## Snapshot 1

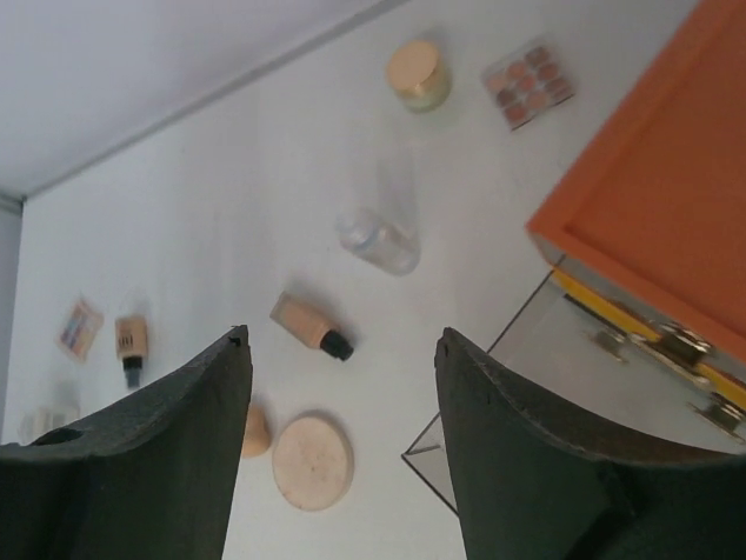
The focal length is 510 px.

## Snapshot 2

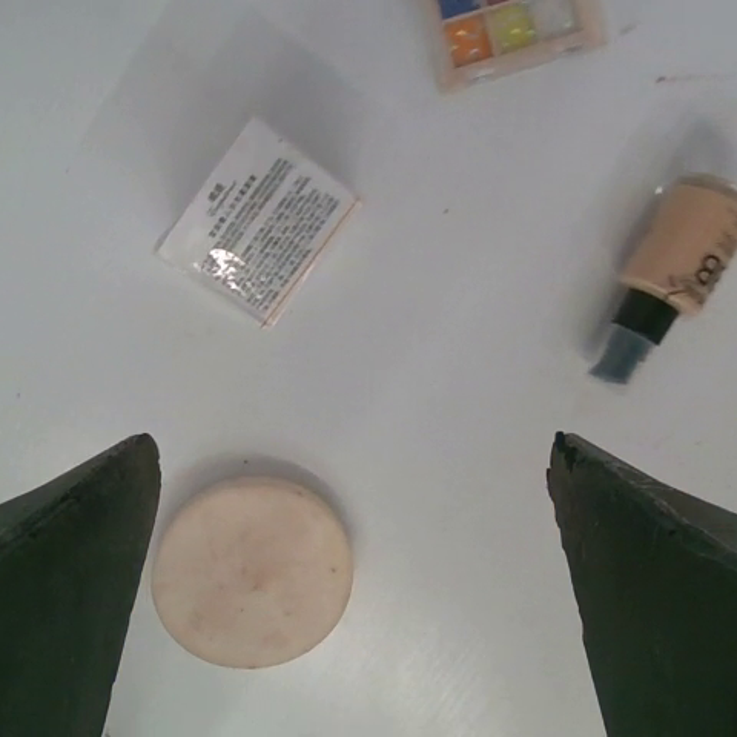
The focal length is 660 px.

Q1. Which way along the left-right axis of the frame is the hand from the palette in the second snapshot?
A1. Left

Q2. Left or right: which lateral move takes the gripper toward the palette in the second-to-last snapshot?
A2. Right

